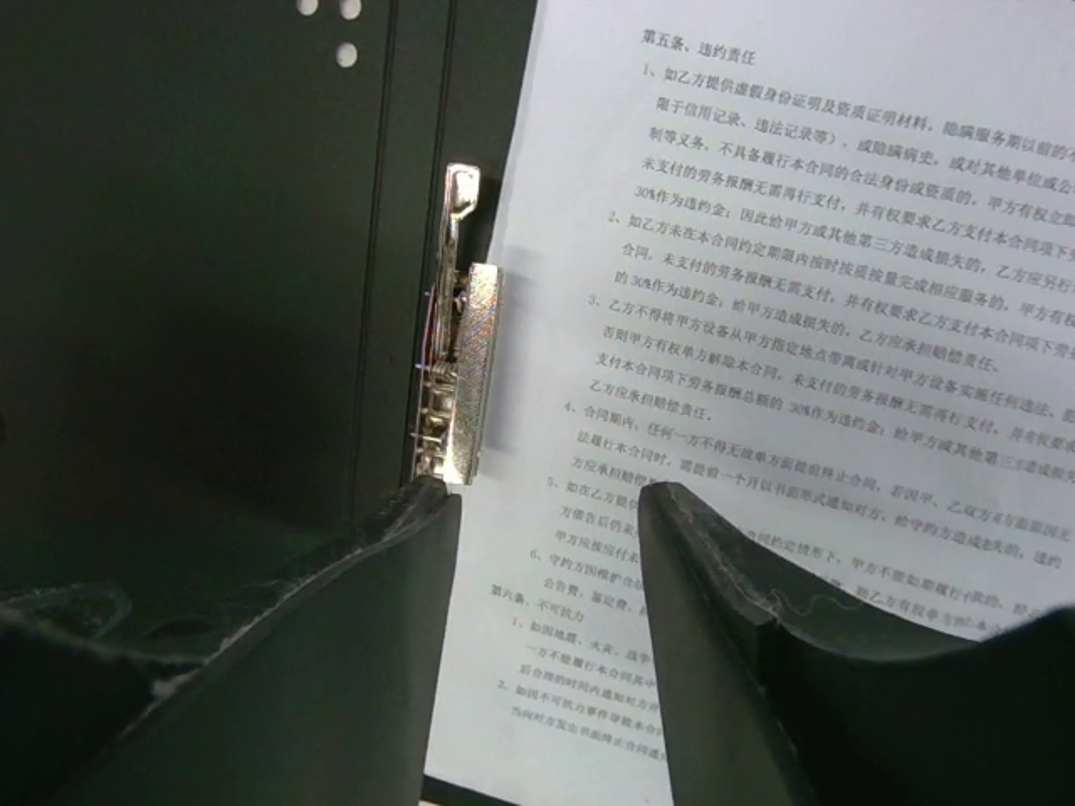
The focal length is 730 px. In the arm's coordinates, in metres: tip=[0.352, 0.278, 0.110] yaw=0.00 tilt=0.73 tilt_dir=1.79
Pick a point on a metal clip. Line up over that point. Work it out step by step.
Metal clip: at (462, 309)
Where the gripper would land: (604, 412)
Offset right in the picture ~ -0.047 m
Offset up in the picture ~ 0.033 m
Picture right, in the arm's axes = (cos(yaw), sin(yaw)) = (cos(0.00), sin(0.00)) = (1.000, 0.000)
Picture up, in the arm's axes = (-sin(yaw), cos(yaw)) = (0.000, 1.000)
Move = offset right * picture right + offset up * picture up = -0.047 * (1.000, 0.000) + 0.033 * (0.000, 1.000) = (-0.047, 0.033) m
New position = tip + move = (0.352, 0.278) + (-0.047, 0.033) = (0.305, 0.311) m
Length of the move = sqrt((-0.047)**2 + 0.033**2) = 0.057 m
Lined up already (within 0.02 m)? 0.057 >= 0.02, so no
